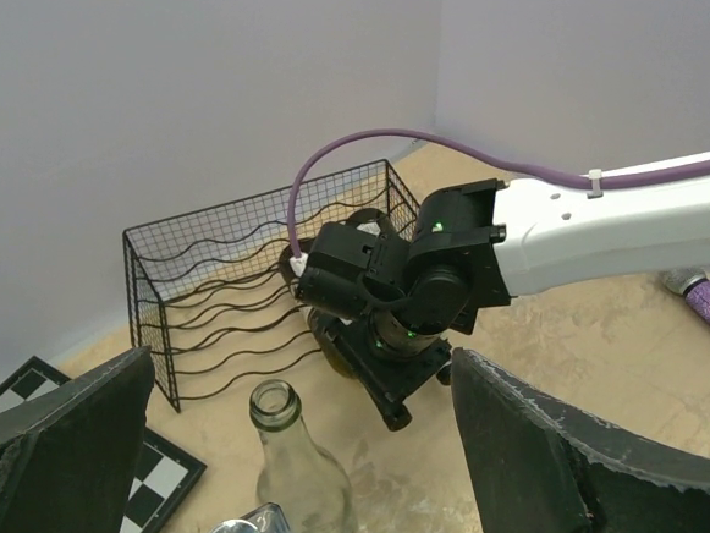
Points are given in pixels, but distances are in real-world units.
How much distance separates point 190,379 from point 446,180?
0.55 metres

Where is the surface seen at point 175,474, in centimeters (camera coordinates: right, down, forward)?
(-19.9, 23.0, 56.8)

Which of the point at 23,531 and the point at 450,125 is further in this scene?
the point at 450,125

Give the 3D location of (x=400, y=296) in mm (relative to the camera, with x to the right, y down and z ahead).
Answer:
(32, 21, 378)

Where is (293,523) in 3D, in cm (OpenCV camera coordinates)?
(-4.6, 19.2, 38.7)

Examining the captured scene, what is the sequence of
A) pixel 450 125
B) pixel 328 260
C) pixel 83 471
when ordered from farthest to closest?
pixel 450 125, pixel 328 260, pixel 83 471

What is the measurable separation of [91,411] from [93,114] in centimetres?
60.2

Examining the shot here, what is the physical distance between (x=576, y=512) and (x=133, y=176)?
70.1 centimetres

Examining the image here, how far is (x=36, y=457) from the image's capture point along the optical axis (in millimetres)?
83

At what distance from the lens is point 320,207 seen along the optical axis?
0.91 meters

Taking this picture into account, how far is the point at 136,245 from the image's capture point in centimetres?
73.1

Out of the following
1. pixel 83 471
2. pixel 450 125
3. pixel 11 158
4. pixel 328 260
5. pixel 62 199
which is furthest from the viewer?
pixel 450 125

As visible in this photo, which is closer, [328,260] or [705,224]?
[705,224]

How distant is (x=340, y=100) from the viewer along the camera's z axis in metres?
0.86

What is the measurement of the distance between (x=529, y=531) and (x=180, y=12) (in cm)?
67.5

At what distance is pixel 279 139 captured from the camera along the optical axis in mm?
816

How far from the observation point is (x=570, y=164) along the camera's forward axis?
876 millimetres

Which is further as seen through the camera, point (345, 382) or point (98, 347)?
point (98, 347)

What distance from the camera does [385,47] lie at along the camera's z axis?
870mm

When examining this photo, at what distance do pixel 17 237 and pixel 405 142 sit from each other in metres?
0.69

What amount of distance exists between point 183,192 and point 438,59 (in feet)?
1.75

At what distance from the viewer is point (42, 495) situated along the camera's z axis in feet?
0.28

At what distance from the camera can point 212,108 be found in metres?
0.71
